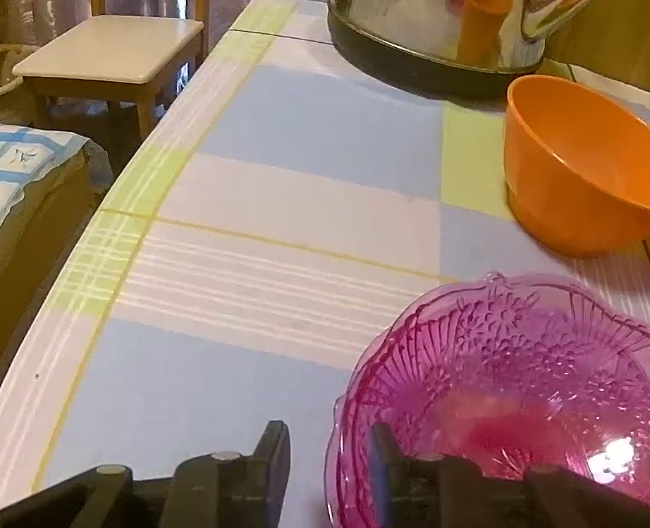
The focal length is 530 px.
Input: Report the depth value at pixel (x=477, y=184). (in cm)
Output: Pixel (x=477, y=184) appears at a camera distance of 37.1 centimetres.
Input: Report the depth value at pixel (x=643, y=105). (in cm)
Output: Pixel (x=643, y=105) appears at a camera distance of 54.0 centimetres.
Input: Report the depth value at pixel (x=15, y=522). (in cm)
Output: Pixel (x=15, y=522) appears at a camera distance of 6.8 centimetres.
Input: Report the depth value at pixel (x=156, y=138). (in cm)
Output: Pixel (x=156, y=138) appears at a camera distance of 36.1 centimetres.
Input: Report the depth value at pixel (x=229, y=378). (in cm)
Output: Pixel (x=229, y=378) appears at a camera distance of 24.1 centimetres.
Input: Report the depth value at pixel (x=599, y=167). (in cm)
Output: Pixel (x=599, y=167) appears at a camera distance of 36.9 centimetres.
